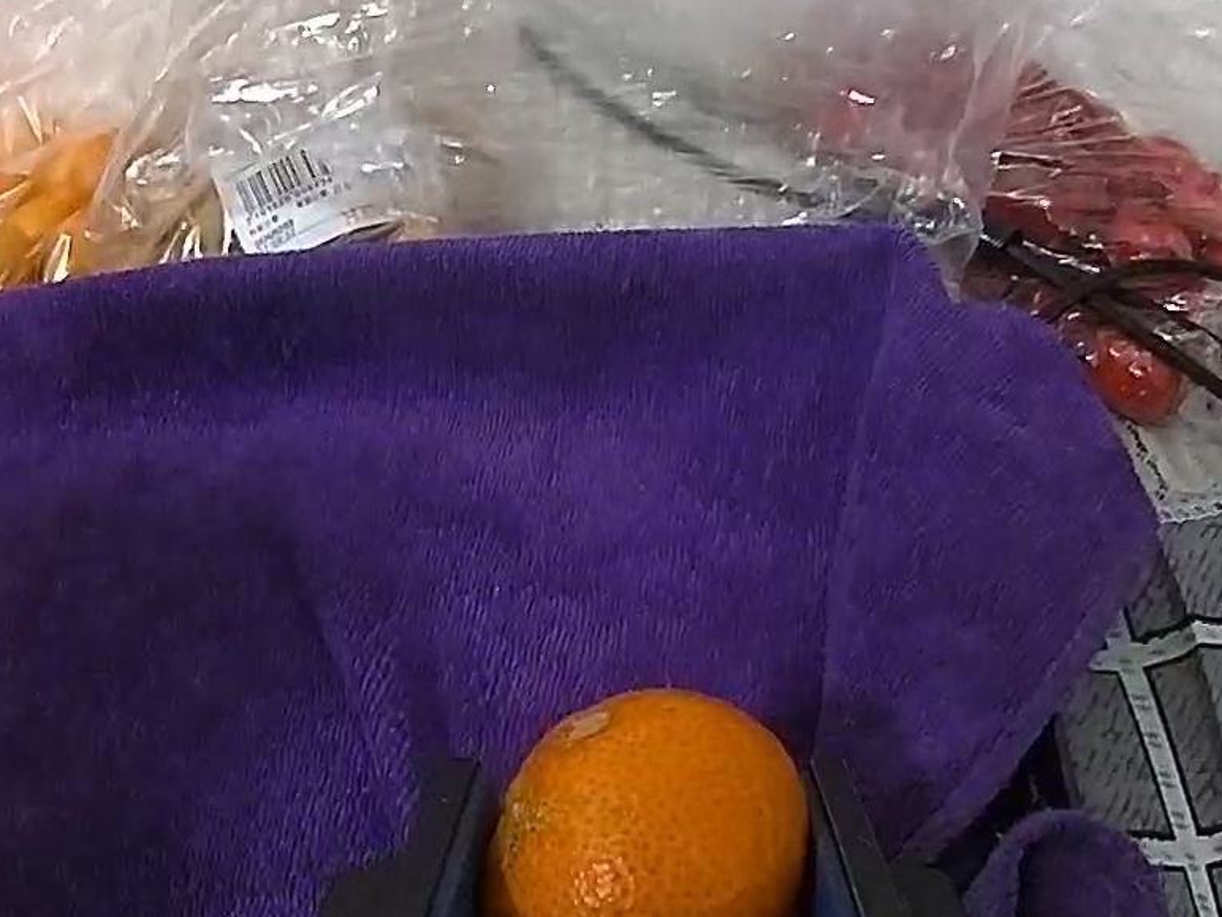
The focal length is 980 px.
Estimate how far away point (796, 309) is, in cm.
18.5
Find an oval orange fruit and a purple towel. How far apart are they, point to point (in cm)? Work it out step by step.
Oval orange fruit: at (645, 860), depth ≈ 9.3 cm
Purple towel: at (117, 588), depth ≈ 17.9 cm
Difference across the image ≈ 11.0 cm
Depth difference = 17.9 - 9.3 = 8.6 cm
Total distance = √(difference across the image² + depth difference²) = √(11.0² + 8.6²) = 14.0 cm
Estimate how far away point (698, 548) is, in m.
0.18
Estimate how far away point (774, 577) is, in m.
0.17
